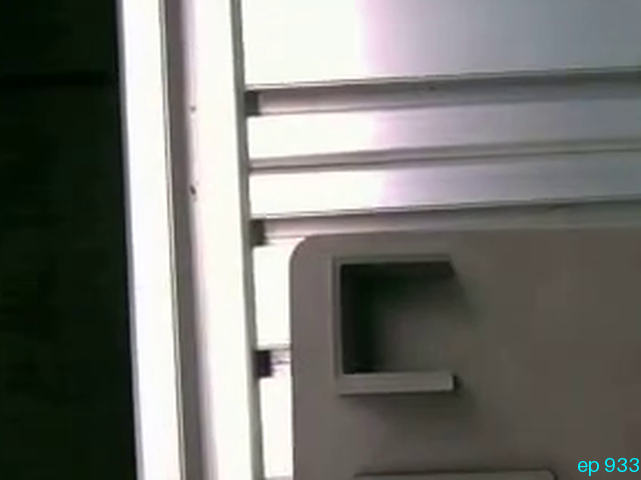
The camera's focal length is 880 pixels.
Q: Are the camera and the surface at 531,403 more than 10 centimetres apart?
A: yes
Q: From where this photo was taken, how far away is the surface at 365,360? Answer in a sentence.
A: The camera is 24.9 centimetres from the surface at 365,360.
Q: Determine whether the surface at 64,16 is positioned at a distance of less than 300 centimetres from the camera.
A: yes
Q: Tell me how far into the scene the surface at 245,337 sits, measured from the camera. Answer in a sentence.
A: Its depth is about 27.1 centimetres.
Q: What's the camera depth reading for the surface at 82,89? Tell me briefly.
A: Estimated at 119.7 centimetres.
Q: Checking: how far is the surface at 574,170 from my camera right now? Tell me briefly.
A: About 26.5 centimetres from the camera.
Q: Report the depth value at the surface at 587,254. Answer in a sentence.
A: It's about 25.4 centimetres away.
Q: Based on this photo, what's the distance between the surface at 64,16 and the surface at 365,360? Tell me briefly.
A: Around 106.4 centimetres.
